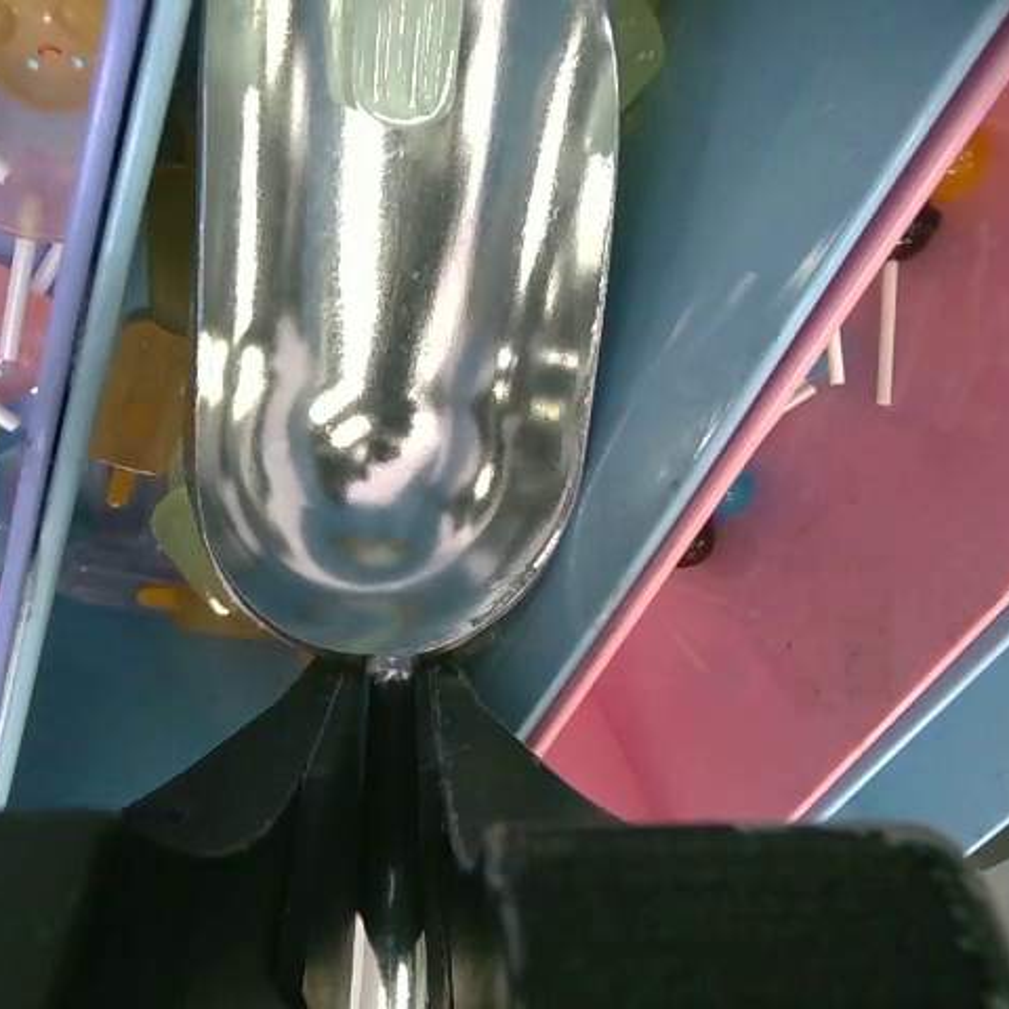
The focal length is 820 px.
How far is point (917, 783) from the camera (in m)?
0.223
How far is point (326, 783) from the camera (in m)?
0.085
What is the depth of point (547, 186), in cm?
11.0
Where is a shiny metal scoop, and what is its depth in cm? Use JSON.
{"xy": [408, 162], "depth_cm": 10.4}
